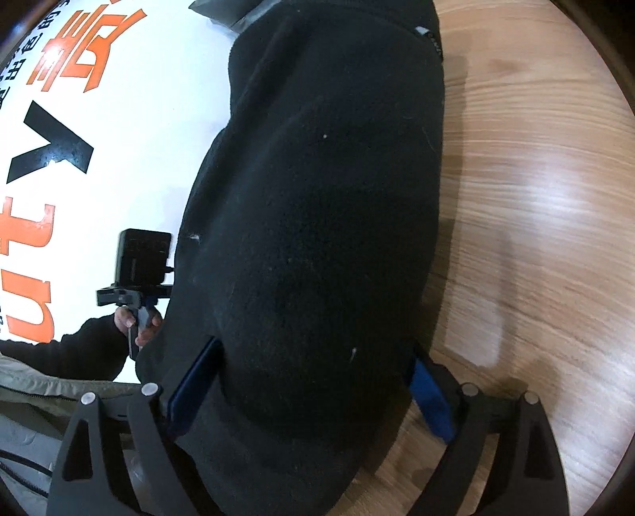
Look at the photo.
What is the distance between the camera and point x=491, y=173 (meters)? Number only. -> 0.081
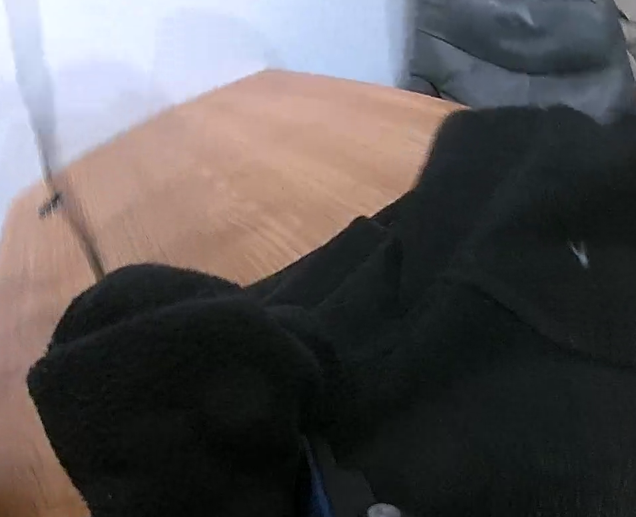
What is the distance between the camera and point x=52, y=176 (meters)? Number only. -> 0.696
